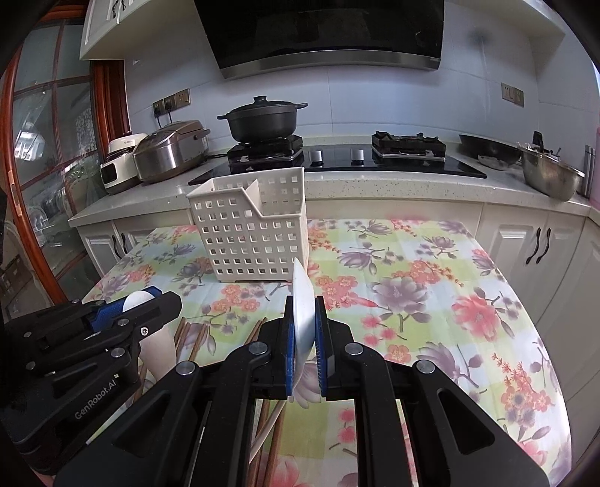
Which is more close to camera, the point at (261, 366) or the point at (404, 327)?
the point at (261, 366)
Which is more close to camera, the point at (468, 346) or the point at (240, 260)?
the point at (468, 346)
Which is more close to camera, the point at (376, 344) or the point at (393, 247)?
the point at (376, 344)
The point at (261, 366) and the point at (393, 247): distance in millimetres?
358 mm
